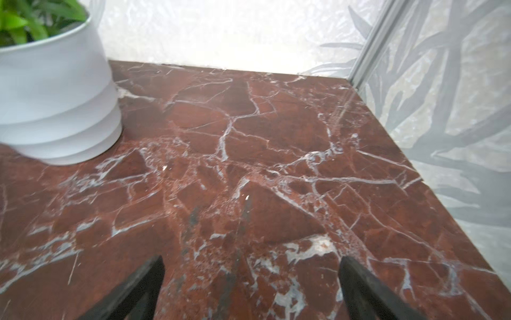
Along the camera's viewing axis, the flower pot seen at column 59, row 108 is 14.7 cm out.
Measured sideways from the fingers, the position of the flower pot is 15.3 cm left.
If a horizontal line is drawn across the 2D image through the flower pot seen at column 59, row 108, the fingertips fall below it.
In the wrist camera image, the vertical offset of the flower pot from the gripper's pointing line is 5.8 cm up.
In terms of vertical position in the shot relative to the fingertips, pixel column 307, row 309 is further down.
